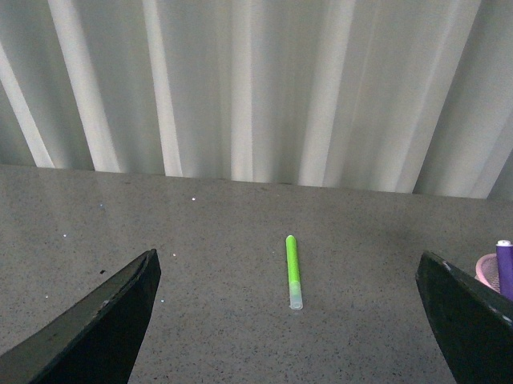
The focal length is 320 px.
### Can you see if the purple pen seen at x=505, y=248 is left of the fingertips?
No

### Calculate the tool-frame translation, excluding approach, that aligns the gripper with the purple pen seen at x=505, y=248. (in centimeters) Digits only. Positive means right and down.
(26.6, 15.5)

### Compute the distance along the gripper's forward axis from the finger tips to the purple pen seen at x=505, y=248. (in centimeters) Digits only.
19.6

